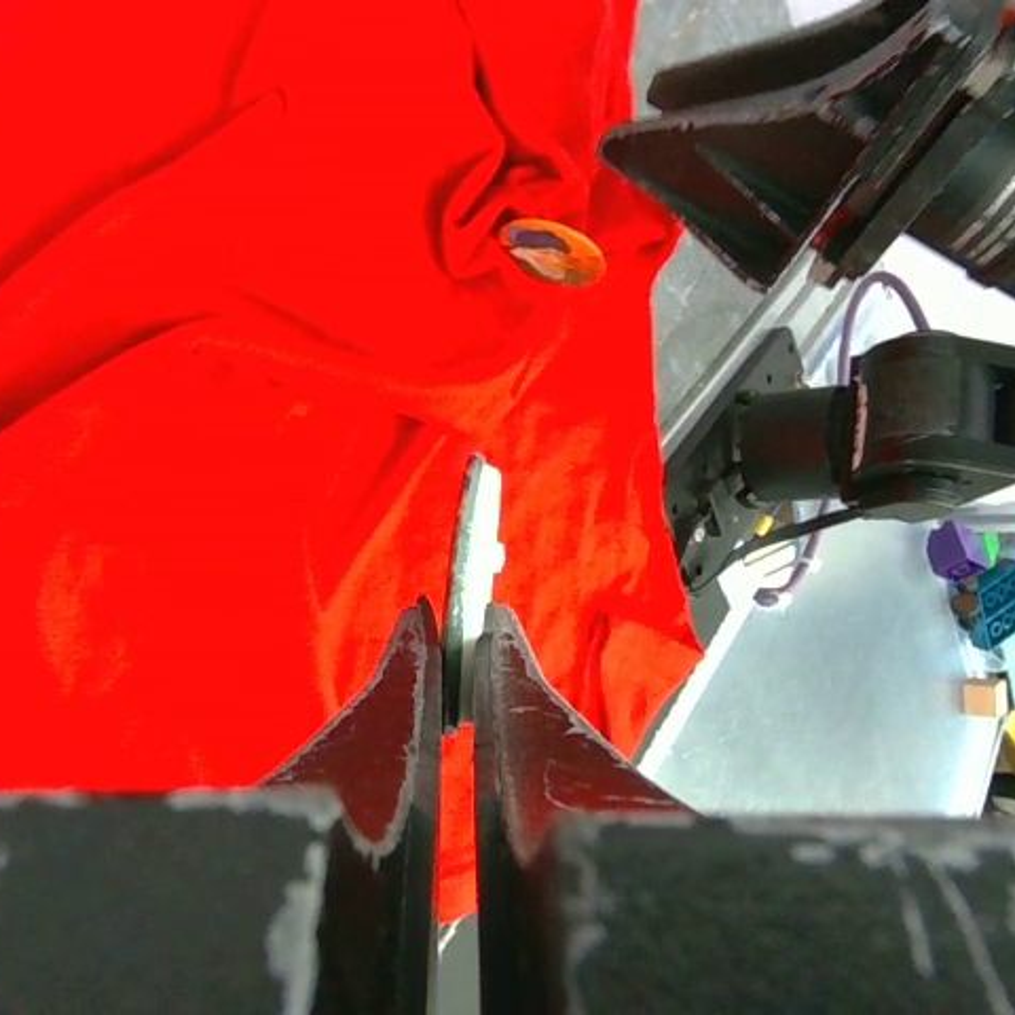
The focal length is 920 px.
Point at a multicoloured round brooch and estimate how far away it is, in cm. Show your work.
Location: (555, 252)
Edges: (500, 239), (604, 265)
Apparent span = √((604 - 500)² + (265 - 239)²) = 107 px
Physical span ≈ 4.2 cm
Depth = focal length · physical span / apparent span = 920 · 4.2 / 107 = 36.1 cm
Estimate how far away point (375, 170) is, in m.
0.330
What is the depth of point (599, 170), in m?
0.423
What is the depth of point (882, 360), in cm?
44.8
